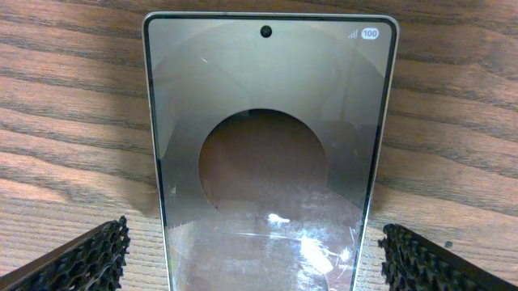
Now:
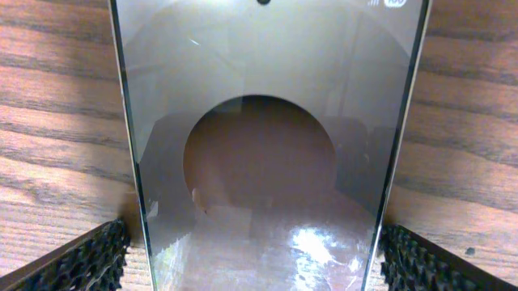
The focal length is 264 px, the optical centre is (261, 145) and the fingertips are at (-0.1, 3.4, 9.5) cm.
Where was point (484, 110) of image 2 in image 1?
[452, 120]
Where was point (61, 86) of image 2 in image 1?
[98, 102]
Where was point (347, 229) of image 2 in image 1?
[338, 222]
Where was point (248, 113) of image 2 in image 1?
[255, 122]
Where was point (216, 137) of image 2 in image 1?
[226, 144]
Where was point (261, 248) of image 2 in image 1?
[264, 239]
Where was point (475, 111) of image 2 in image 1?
[444, 121]
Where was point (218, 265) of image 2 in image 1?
[226, 255]
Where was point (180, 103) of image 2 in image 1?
[197, 116]
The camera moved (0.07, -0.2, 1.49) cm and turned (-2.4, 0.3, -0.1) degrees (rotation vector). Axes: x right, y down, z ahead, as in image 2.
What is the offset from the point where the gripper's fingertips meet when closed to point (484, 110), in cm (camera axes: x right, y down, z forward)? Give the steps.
Same point in image 1: (452, 120)
Lens distortion: small
Corrected for the turn = (452, 120) rotated by (2.4, -0.3, 0.1) degrees = (451, 109)
Shift in x = 451 − 484 = -33 px
Pixels from centre = 451 − 261 = 190 px
Depth = (focal length × move right − pixels from centre × move ahead) ÷ shift = (264 × 0.07 − 190 × 1.49) ÷ (-33) = (18.48 − 283.1) ÷ (-33) = -264.62 ÷ (-33) = 8.0 cm
Right of the camera = (x − centre x) × depth ÷ focal length = (484 − 261) × 8.0 ÷ 264 = 6.8 cm
Down from the camera = (y − centre y) × depth ÷ focal length = (110 − 145) × 8.0 ÷ 264 = -1.1 cm
From the fingertips = (right, down, depth) − fingertips = (6.8, -1.1, 8.0) − (-0.1, 3.4, 9.5) = (6.9, -4.5, -1.5) cm
Would the fingertips close on that exact spot? no
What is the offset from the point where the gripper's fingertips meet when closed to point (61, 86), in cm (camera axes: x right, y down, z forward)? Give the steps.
Same point in image 1: (98, 102)
Lens distortion: small
Corrected for the turn = (98, 102) rotated by (2.4, -0.3, 0.1) degrees = (95, 90)
Shift in x = 95 − 61 = 34 px
Pixels from centre = 95 − 261 = -166 px
Depth = (focal length × move right − pixels from centre × move ahead) ÷ shift = (264 × 0.07 − (-166) × 1.49) ÷ 34 = (18.48 − (-247.34)) ÷ 34 = 265.82 ÷ 34 = 7.8 cm
Right of the camera = (x − centre x) × depth ÷ focal length = (61 − 261) × 7.8 ÷ 264 = -5.9 cm
Down from the camera = (y − centre y) × depth ÷ focal length = (86 − 145) × 7.8 ÷ 264 = -1.7 cm
From the fingertips = (right, down, depth) − fingertips = (-5.9, -1.7, 7.8) − (-0.1, 3.4, 9.5) = (-5.8, -5.1, -1.7) cm
Would the fingertips close on that exact spot? no
